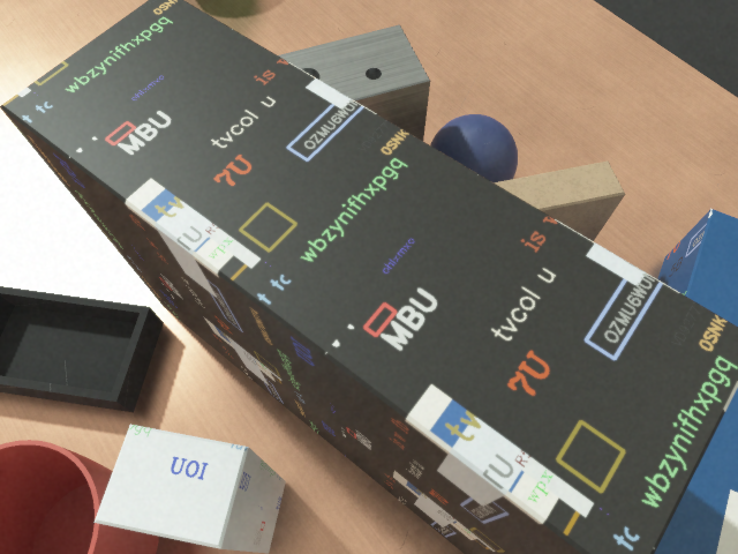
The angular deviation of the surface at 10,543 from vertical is 5°.
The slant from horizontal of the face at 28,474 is 87°.
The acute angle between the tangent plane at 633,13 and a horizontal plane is 90°.
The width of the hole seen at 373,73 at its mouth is 6 millimetres.
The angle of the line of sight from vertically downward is 27°.
